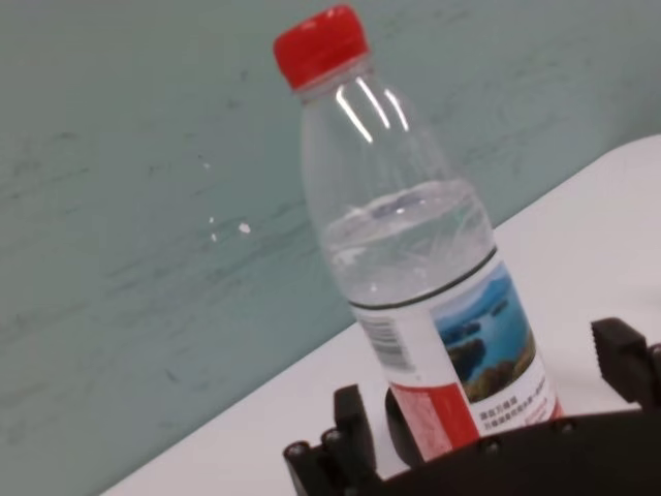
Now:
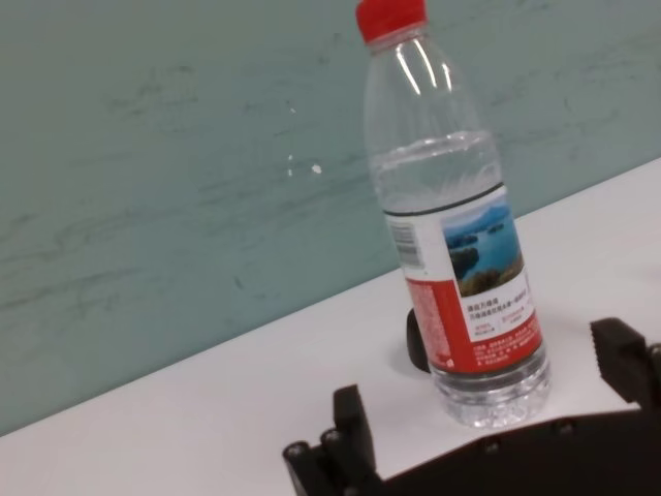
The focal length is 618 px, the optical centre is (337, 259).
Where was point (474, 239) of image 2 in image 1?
[476, 327]
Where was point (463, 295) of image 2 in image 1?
[472, 400]
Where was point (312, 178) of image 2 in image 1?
[240, 239]
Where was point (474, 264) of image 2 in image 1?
[481, 358]
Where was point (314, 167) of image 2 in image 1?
[241, 227]
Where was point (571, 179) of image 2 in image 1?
[518, 194]
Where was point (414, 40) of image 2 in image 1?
[357, 80]
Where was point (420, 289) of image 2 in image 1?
[413, 397]
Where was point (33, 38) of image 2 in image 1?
out of view
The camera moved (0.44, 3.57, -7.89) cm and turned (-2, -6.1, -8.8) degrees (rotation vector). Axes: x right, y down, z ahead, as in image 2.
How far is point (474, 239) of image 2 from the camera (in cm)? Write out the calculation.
Match in image 1: (476, 327)
Lens distortion: small
Without the rotation = (476, 327) rotated by (2, 6.1, 8.8) degrees = (535, 333)
Shift in y = 333 - 239 = 94 px
Pixels from centre = 333 - 259 = 74 px
Depth = (focal length * move down - pixels from centre * move ahead) / shift = (618 * 3.57 - 74 * (-7.89)) / 94 = (2206.26 - (-583.86)) / 94 = 2790.12 / 94 = 29.7 cm
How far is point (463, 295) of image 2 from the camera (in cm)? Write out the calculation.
Match in image 1: (472, 400)
Lens distortion: small
Without the rotation = (472, 400) rotated by (2, 6.1, 8.8) degrees = (519, 405)
Shift in y = 405 - 295 = 110 px
Pixels from centre = 405 - 259 = 146 px
Depth = (focal length * move down - pixels from centre * move ahead) / shift = (618 * 3.57 - 146 * (-7.89)) / 110 = (2206.26 - (-1151.94)) / 110 = 3358.2 / 110 = 30.5 cm
